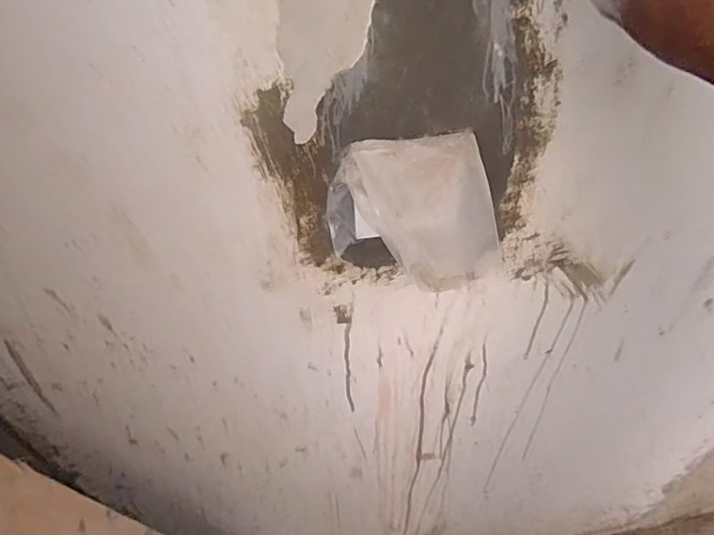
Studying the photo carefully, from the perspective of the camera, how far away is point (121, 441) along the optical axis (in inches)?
23.80

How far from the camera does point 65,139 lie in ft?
1.092

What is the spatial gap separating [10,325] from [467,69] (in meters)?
0.422

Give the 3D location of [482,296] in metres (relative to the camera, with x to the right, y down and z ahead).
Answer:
(0.126, 0.029, 0.522)

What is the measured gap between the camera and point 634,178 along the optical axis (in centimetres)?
43.6

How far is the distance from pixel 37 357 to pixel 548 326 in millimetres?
518

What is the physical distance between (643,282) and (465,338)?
19.3 cm

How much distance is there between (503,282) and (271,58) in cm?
30.8

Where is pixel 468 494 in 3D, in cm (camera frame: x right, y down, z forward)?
(19.3, 39.5, 90.1)

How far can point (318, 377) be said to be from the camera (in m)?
0.582

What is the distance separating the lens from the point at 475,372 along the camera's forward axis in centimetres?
62.1

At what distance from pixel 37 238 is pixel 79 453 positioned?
35.4 centimetres

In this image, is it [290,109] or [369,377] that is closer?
[290,109]

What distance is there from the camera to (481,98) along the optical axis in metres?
0.361

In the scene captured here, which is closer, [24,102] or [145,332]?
[24,102]

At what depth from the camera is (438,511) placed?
3.070 ft

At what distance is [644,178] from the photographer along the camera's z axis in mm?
437

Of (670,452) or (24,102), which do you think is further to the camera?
(670,452)

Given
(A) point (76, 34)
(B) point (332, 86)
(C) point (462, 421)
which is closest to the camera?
(A) point (76, 34)

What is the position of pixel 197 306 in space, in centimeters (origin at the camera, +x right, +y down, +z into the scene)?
(-14.2, 3.5, 46.4)

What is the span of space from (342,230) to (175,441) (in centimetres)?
38.2

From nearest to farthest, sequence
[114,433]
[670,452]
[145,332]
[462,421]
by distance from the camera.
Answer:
[145,332]
[114,433]
[462,421]
[670,452]

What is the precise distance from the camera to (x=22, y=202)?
0.364 m
